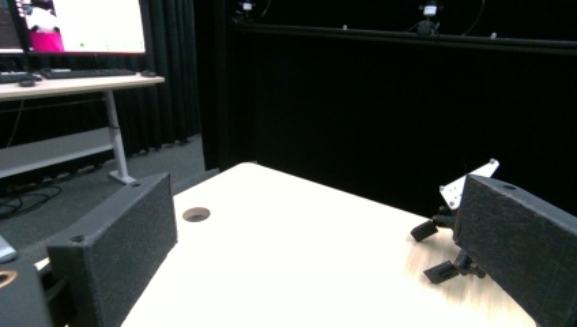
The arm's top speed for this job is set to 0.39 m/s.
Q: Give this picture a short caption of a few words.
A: Robot gripper over an empty table
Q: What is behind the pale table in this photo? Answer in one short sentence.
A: Dark black curtains hang behind the table.
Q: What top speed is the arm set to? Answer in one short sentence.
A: The arm's top speed is set to 0.39 m/s.
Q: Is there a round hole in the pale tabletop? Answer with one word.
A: Yes
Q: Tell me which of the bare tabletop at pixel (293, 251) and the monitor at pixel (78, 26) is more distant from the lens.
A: The monitor
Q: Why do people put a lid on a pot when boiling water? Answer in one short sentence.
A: A lid keeps the heat in so the water boils faster.
